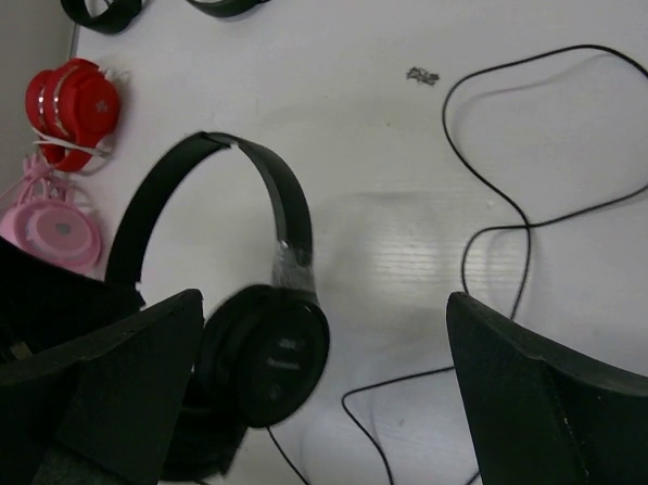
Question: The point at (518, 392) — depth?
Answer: 89 mm

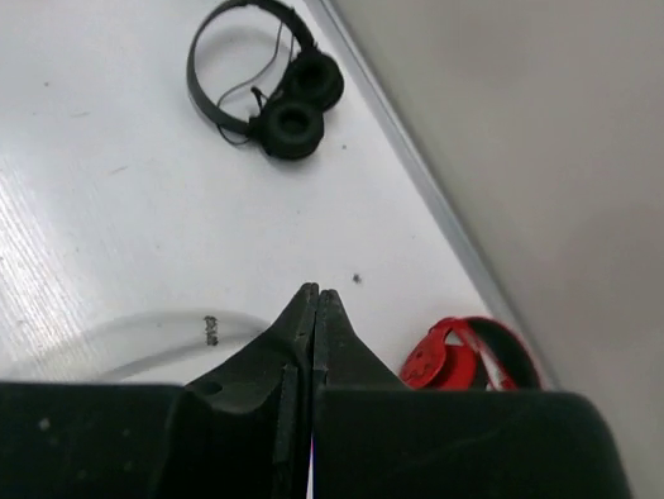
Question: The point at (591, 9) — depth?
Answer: 435 mm

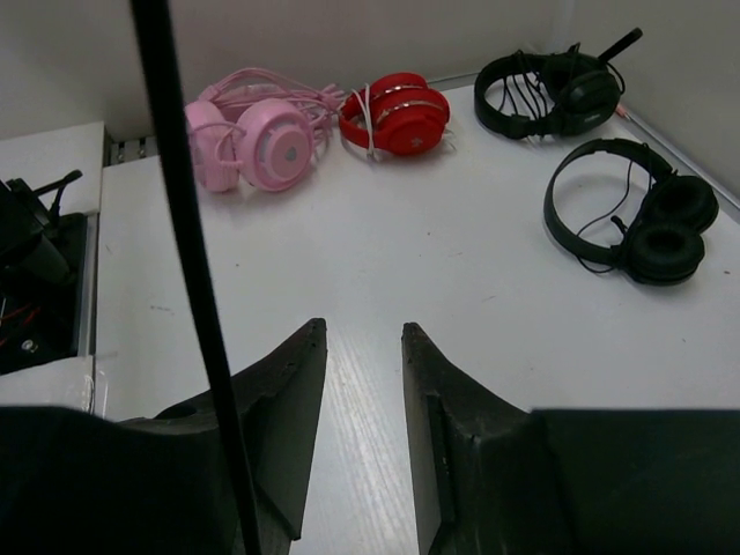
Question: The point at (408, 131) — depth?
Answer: 550 mm

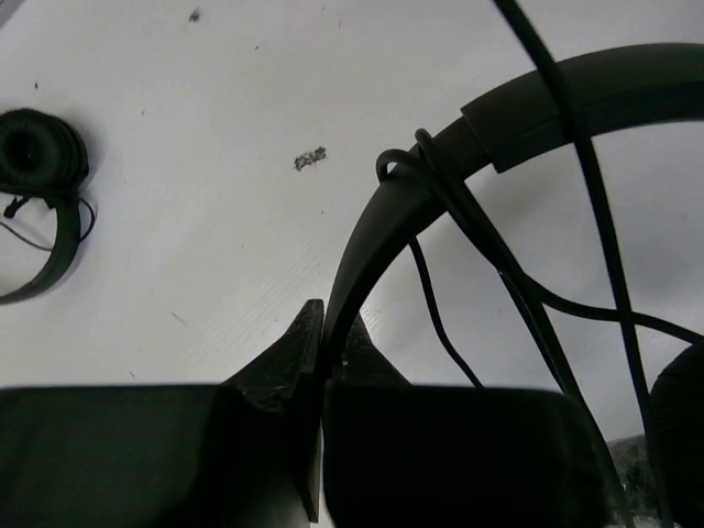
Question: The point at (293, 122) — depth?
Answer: 362 mm

